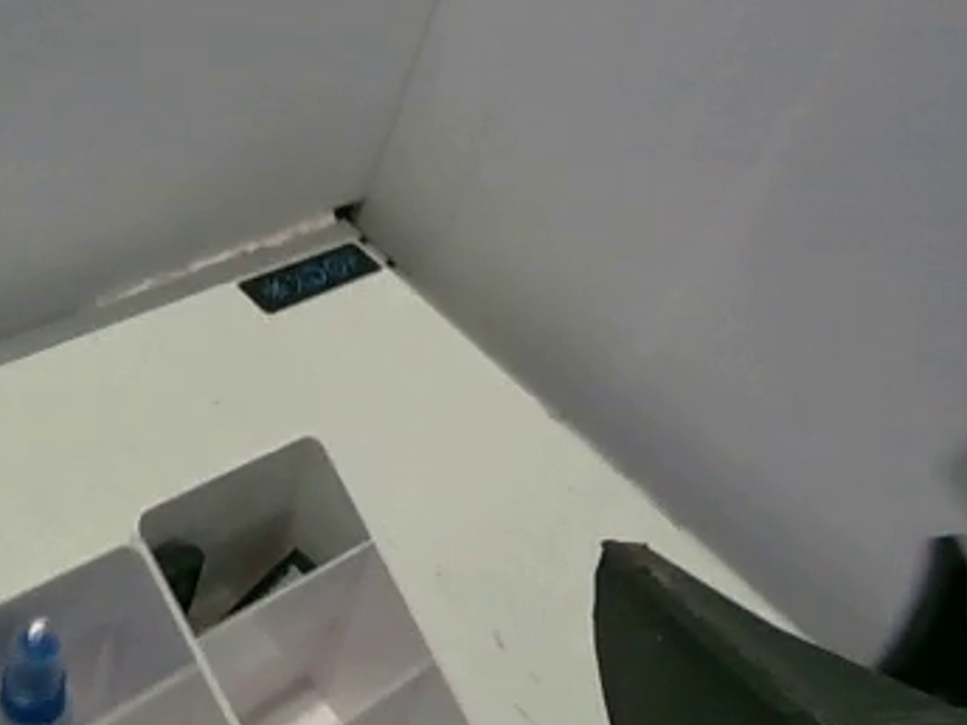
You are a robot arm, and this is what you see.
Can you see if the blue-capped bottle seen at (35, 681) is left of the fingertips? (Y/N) Y.
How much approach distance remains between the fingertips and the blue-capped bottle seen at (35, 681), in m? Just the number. 0.090
